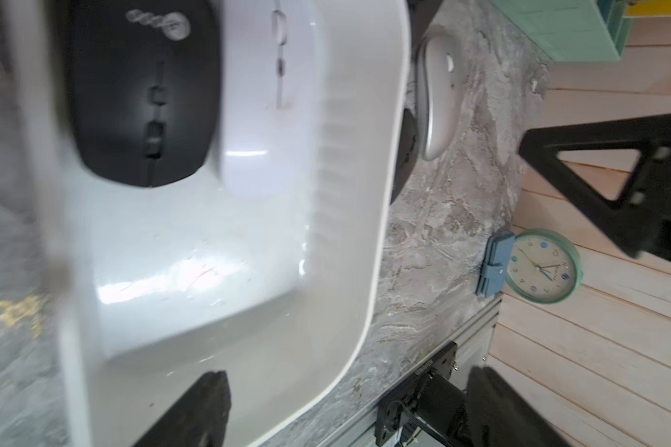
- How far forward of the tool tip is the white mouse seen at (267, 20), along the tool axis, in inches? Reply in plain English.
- Looking down the gripper's axis, the fingertips are behind the white mouse seen at (267, 20) by 4.8 inches.
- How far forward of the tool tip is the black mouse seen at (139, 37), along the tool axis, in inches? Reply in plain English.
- Looking down the gripper's axis, the fingertips are behind the black mouse seen at (139, 37) by 2.9 inches.
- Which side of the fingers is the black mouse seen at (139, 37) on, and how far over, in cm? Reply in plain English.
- Measured left/right from the fingertips, the black mouse seen at (139, 37) sits 7.9 centimeters to the left.
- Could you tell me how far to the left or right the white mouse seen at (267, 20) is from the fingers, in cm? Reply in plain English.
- Laterally, the white mouse seen at (267, 20) lies away from the gripper tips by 4.0 centimeters to the left.
